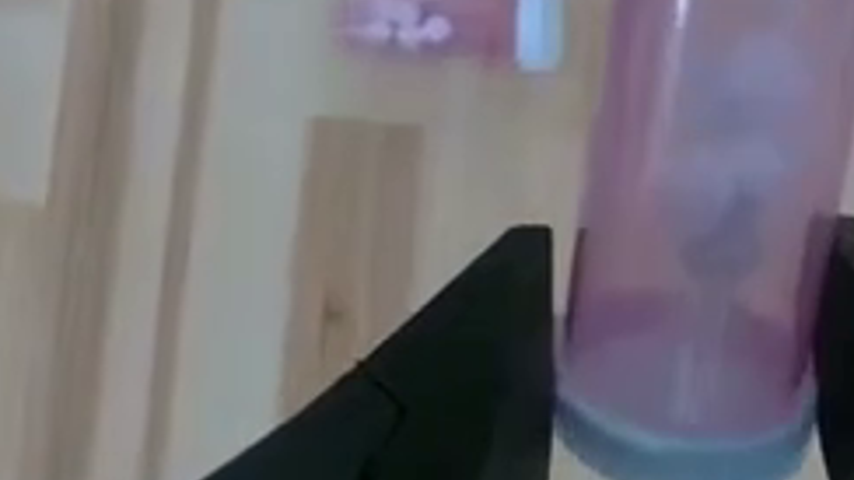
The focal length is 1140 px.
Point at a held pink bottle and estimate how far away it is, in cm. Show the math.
Location: (733, 127)
Endpoints: (599, 103), (851, 140)
Apparent size = sqrt((851 - 599)^2 + (140 - 103)^2) = 255 px
Real size: about 2.2 cm
Distance = focal length * real size / apparent size = 1140 * 2.2 / 255 = 9.8 cm
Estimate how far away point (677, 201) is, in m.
0.10
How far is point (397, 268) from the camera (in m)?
0.34
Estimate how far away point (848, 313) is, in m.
0.09
